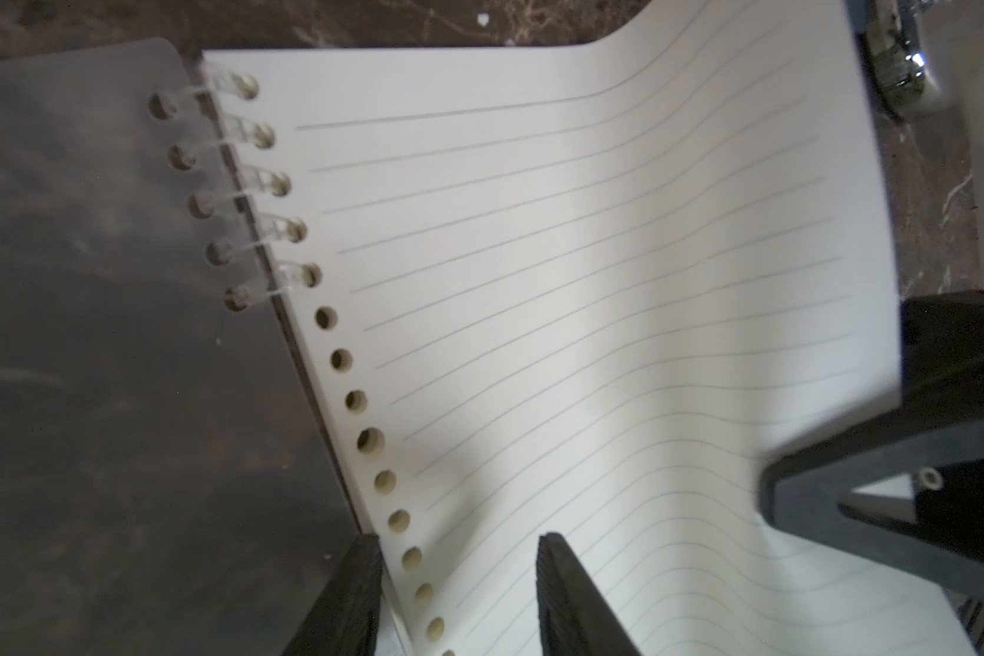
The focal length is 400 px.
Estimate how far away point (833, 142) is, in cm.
9.8
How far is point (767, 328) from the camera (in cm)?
10.9
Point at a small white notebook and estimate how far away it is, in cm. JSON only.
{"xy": [597, 248], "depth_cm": 12.5}
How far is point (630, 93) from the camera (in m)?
0.131
